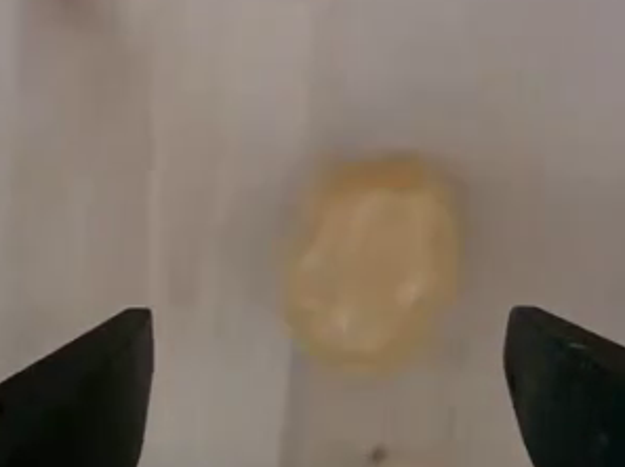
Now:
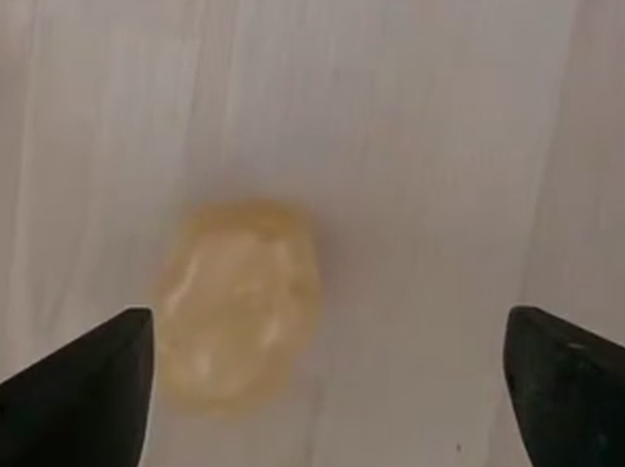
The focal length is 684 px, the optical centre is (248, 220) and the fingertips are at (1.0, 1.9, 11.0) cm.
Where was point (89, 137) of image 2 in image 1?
[214, 108]
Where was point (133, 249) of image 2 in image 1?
[265, 213]
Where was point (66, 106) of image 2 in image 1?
[191, 79]
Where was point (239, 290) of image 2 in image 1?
[375, 247]
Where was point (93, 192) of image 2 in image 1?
[223, 160]
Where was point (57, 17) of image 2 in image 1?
out of view
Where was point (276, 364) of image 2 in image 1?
[416, 320]
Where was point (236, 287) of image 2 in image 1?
[371, 244]
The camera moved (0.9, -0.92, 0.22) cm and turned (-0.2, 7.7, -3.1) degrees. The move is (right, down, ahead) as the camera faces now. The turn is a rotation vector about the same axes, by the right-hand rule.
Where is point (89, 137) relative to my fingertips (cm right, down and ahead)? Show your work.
Same point in image 1: (214, 108)
Lens distortion: small
Without the rotation = (214, 108) rotated by (0.2, -7.7, 3.1) degrees = (127, 100)
Shift in x = 127 - 89 = 38 px
Pixels from centre = 127 - 248 = -121 px
Depth = (focal length × move right - pixels from centre × move ahead) / shift = (684 × 0.9 - (-121) × 0.22) / 38 = (615.6 - (-26.62)) / 38 = 642.22 / 38 = 16.9 cm
Right of the camera = (x - centre x) × depth / focal length = (89 - 248) × 16.9 / 684 = -3.9 cm
Down from the camera = (y - centre y) × depth / focal length = (137 - 220) × 16.9 / 684 = -2.1 cm
From the fingertips = (right, down, depth) - fingertips = (-3.9, -2.1, 16.9) - (1.0, 1.9, 11.0) = (-4.9, -4.0, 5.9) cm
Between the fingers? no
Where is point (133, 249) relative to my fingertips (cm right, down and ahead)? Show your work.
Same point in image 1: (265, 213)
Lens distortion: small
Without the rotation = (265, 213) rotated by (0.2, -7.7, 3.1) degrees = (173, 209)
Shift in x = 173 - 133 = 40 px
Pixels from centre = 173 - 248 = -75 px
Depth = (focal length × move right - pixels from centre × move ahead) / shift = (684 × 0.9 - (-75) × 0.22) / 40 = (615.6 - (-16.5)) / 40 = 632.1 / 40 = 15.8 cm
Right of the camera = (x - centre x) × depth / focal length = (133 - 248) × 15.8 / 684 = -2.7 cm
Down from the camera = (y - centre y) × depth / focal length = (249 - 220) × 15.8 / 684 = 0.7 cm
From the fingertips = (right, down, depth) - fingertips = (-2.7, 0.7, 15.8) - (1.0, 1.9, 11.0) = (-3.7, -1.2, 4.8) cm
Between the fingers? no
